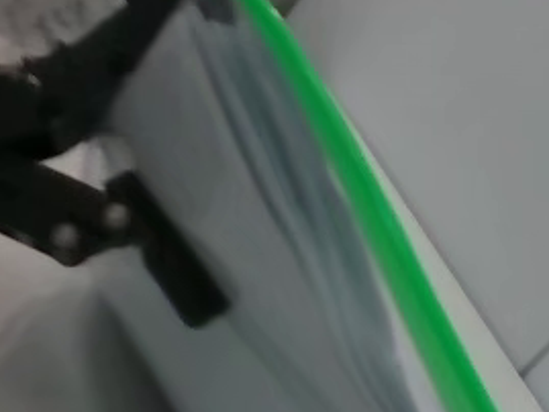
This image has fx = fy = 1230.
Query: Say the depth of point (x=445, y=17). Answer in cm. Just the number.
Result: 73.5
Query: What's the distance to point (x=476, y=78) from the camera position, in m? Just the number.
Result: 0.686
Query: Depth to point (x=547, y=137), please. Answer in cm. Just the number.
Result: 61.8
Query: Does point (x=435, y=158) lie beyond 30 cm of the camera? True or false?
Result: true
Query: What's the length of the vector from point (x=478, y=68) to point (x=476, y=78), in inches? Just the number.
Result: 0.3
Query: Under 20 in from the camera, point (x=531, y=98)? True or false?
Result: false
